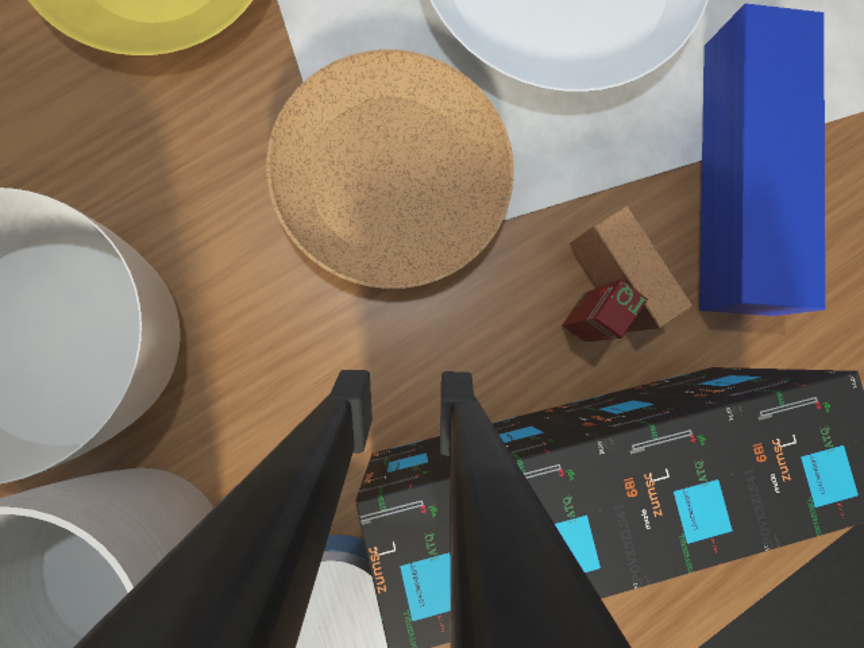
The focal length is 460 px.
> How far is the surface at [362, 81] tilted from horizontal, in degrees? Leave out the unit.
29
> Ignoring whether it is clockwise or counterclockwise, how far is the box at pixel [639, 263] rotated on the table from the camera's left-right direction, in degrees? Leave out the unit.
58
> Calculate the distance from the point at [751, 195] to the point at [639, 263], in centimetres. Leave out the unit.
8.9
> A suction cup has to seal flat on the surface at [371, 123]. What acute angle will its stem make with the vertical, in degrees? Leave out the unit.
0
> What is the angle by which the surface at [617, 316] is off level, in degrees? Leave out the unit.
0
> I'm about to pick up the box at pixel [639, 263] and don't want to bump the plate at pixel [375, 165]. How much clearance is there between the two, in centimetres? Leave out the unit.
5.3
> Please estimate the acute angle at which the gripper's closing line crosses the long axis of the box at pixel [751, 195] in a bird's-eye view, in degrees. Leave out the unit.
87
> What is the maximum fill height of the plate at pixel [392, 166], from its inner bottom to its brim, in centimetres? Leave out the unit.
1.5
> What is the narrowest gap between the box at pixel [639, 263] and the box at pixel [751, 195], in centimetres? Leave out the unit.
3.2
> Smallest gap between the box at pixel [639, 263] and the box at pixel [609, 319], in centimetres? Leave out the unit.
0.3
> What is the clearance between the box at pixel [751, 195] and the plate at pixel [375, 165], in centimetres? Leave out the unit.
14.6
